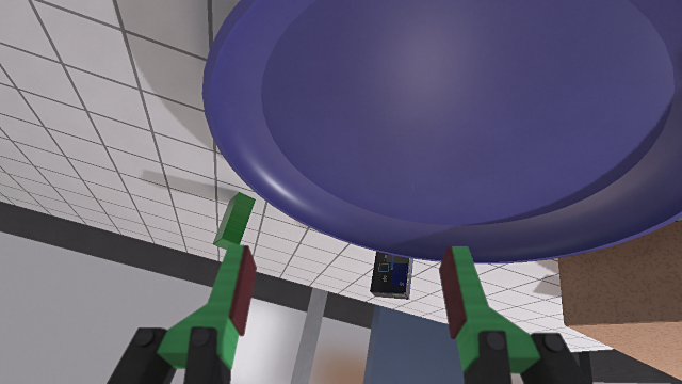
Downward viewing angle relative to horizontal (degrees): 29
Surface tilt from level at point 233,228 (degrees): 90
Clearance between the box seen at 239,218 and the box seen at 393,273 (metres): 0.135
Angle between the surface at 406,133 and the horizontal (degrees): 0
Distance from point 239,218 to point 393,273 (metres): 0.161
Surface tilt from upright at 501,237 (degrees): 52
